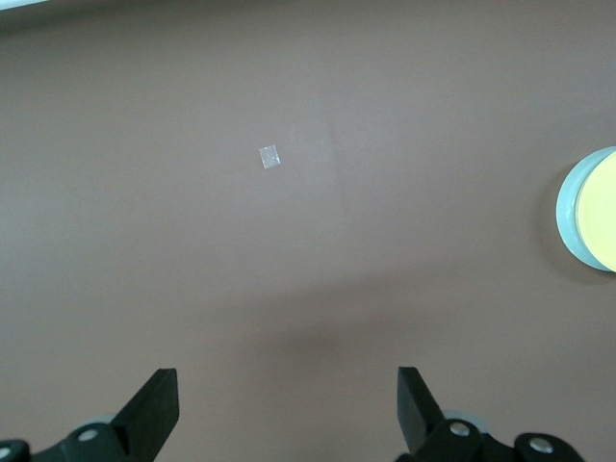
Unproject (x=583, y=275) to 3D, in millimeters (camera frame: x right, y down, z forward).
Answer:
(401, 60, 543)

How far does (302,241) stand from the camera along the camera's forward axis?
0.55 metres

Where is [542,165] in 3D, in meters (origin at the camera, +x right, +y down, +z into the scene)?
(0.334, -0.101, 0.534)

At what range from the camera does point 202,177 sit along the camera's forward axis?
0.55 meters

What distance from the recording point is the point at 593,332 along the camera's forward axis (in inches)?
21.57

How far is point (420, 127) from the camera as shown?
1.757 ft

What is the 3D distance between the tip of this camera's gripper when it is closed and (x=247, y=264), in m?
0.40

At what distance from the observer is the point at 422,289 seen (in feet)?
1.81

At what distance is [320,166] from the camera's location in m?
0.54

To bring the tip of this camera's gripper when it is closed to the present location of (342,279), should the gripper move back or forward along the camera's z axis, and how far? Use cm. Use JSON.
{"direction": "forward", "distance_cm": 39.0}

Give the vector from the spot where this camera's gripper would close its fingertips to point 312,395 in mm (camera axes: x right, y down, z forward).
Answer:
(12, 182, 403)

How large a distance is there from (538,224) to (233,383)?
51.3 centimetres

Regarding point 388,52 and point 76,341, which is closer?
point 388,52

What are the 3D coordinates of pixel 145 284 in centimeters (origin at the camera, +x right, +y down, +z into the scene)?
(-25.1, 7.5, 56.4)

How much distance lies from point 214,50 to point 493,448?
576mm

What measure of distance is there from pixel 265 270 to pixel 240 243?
0.06m

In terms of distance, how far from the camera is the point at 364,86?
53.4cm

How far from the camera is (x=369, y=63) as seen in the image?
1.743ft

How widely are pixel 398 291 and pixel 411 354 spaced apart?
9.9 cm

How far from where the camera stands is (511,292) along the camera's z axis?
0.55m

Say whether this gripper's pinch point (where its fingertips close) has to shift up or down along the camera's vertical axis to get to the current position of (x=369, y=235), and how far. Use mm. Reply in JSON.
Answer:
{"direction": "up", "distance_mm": 62}

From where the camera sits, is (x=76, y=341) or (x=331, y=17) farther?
(x=76, y=341)

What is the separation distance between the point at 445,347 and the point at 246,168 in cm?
39.7

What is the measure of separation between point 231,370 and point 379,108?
17.65 inches

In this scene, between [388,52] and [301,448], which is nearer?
[388,52]
